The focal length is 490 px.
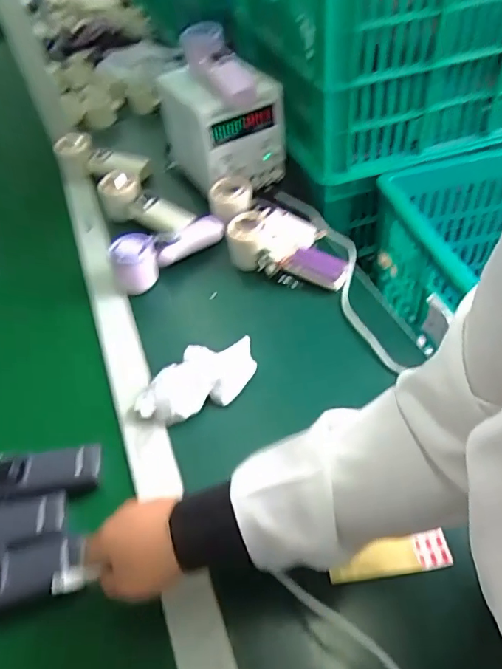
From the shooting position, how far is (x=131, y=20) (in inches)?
51.13

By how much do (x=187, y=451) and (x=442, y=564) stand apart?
25.1 cm

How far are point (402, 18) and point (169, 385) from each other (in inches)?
19.71

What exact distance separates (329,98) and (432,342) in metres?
0.351

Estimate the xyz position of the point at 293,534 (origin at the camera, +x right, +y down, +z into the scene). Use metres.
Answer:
(0.028, 0.133, 0.324)

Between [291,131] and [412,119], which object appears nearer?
[412,119]

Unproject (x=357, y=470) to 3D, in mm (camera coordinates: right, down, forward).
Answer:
(71, 91, 323)

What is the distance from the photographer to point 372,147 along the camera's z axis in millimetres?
675

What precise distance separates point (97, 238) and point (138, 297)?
15.1 centimetres

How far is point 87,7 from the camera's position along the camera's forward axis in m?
1.634

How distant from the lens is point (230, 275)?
646 millimetres

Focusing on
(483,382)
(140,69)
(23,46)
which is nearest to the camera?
(483,382)

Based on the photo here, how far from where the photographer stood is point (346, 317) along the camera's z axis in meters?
0.579

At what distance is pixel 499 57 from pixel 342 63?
0.751 feet

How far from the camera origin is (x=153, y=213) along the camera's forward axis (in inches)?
28.95

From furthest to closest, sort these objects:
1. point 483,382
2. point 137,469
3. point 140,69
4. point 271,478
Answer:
point 140,69 → point 137,469 → point 271,478 → point 483,382

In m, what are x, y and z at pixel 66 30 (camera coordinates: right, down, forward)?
(-0.502, -0.824, 1.318)

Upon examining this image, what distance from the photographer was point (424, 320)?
0.685 meters

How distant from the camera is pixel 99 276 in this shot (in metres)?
0.670

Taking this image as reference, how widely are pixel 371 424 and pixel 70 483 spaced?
0.290 m

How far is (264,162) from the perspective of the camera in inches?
29.19

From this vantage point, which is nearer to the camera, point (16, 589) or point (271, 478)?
point (271, 478)
